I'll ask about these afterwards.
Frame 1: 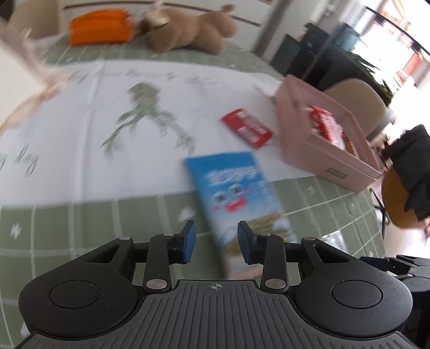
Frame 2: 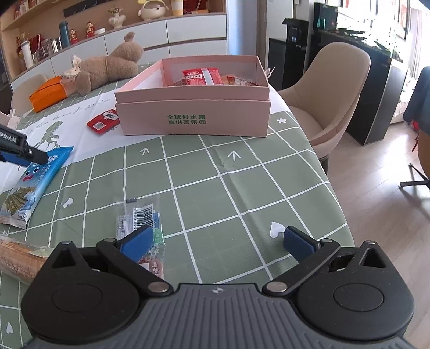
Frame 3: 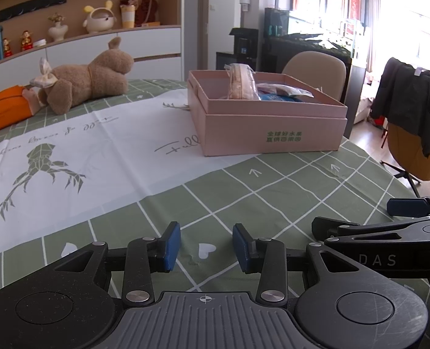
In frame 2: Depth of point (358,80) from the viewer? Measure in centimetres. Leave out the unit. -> 58.7
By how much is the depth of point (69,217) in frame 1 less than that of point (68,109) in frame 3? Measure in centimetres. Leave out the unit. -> 24.8
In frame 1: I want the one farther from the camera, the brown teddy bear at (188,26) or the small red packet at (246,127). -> brown teddy bear
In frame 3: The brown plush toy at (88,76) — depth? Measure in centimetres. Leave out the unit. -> 41.7
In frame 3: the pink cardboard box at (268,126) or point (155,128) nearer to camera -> pink cardboard box at (268,126)
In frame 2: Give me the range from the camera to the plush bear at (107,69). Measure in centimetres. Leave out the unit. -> 44.9
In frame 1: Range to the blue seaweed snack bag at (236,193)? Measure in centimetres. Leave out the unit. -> 21.9
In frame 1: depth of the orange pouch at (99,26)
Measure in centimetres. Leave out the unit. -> 29.7
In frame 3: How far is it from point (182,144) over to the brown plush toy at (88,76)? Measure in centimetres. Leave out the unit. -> 32.6
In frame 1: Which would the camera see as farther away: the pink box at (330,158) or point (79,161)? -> pink box at (330,158)
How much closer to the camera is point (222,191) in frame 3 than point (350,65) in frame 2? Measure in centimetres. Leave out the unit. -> 39.7
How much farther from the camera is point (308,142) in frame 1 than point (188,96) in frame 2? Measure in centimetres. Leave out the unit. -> 4.4
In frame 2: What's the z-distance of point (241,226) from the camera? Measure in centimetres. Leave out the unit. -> 16.3
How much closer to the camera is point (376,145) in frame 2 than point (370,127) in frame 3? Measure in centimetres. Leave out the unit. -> 103.7
